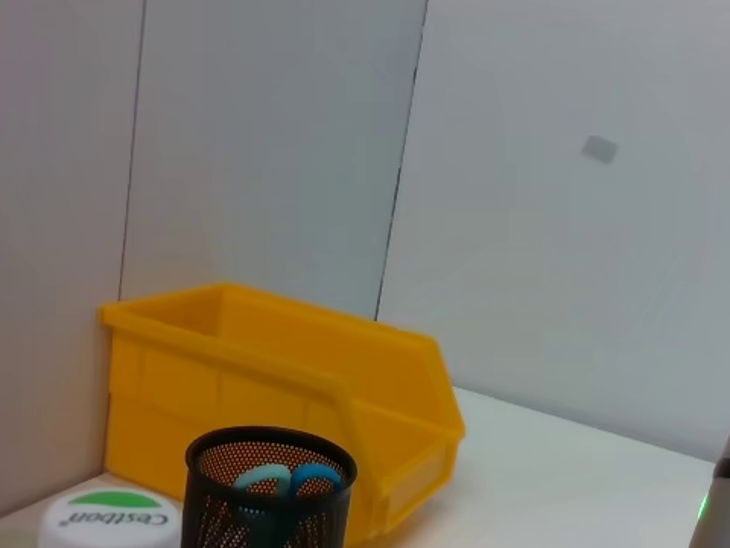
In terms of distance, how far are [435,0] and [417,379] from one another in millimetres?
434

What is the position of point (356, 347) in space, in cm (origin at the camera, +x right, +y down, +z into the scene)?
(-0.6, 5.3, 66.7)

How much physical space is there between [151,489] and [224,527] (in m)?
0.221

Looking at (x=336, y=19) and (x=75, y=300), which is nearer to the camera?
(x=75, y=300)

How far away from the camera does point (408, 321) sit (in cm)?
97.3

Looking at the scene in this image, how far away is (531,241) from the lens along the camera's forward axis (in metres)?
0.907

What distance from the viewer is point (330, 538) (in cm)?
43.3

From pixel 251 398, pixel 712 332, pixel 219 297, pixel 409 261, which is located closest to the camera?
pixel 251 398

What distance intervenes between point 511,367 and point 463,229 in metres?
0.149

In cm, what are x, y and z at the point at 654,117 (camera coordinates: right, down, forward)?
(26.3, -14.1, 84.6)

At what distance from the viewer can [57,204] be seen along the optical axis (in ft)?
1.815

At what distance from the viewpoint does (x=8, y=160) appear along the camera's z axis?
1.690 ft

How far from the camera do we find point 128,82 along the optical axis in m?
0.584

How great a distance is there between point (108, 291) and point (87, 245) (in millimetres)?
39

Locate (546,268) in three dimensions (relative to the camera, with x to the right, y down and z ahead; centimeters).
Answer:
(17.8, -0.5, 90.4)

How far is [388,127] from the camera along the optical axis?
3.004ft

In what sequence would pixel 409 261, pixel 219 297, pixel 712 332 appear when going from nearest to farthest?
pixel 219 297, pixel 712 332, pixel 409 261

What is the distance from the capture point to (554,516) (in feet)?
2.218

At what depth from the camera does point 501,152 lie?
909mm

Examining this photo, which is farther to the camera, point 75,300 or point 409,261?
point 409,261

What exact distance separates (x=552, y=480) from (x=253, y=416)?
0.964 feet

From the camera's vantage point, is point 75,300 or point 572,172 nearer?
point 75,300

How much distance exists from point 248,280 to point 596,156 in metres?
0.353
